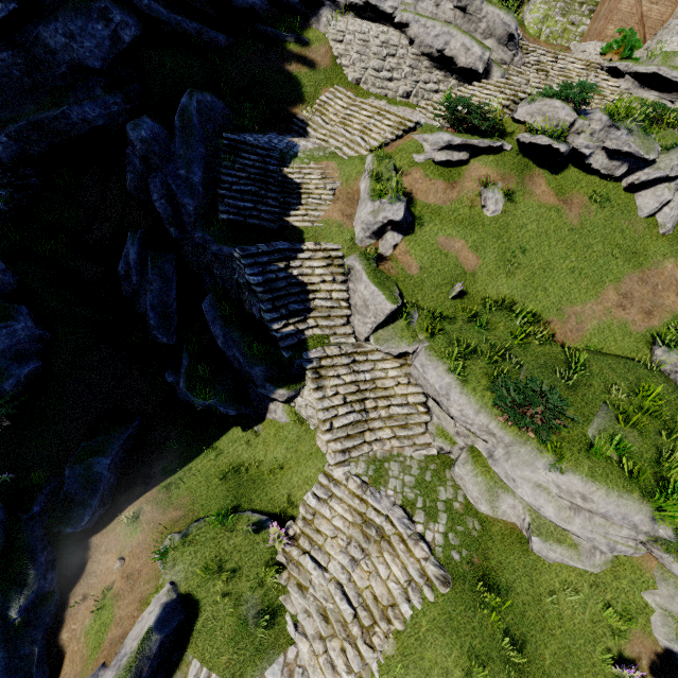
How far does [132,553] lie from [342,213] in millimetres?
13279

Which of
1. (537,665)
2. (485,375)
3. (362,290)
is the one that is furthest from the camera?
(362,290)

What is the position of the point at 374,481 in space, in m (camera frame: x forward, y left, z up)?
(10.13, -1.05, -4.23)

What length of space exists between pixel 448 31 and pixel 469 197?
8934mm

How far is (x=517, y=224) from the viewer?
13.7 meters

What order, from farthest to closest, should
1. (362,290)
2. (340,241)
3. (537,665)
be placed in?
(340,241), (362,290), (537,665)

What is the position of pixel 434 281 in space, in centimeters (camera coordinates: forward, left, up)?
(1297, -365, 220)

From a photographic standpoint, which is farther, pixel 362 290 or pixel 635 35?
pixel 635 35

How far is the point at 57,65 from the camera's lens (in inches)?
478

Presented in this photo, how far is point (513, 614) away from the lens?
8079 mm

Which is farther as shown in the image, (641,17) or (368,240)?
(641,17)

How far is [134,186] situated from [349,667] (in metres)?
16.4

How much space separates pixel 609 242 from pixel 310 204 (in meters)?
12.2

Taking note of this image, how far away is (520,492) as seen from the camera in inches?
350

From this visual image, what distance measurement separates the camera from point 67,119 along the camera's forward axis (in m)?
12.5

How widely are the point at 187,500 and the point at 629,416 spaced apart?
43.0 ft

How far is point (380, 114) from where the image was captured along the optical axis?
623 inches

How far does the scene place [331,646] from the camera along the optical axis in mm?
8308

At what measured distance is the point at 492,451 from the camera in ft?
31.8

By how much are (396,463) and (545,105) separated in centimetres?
1455

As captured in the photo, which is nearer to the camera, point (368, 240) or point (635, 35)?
point (368, 240)

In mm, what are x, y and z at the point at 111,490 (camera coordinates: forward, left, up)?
(11393, 7599, -5070)

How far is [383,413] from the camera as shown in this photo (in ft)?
37.3
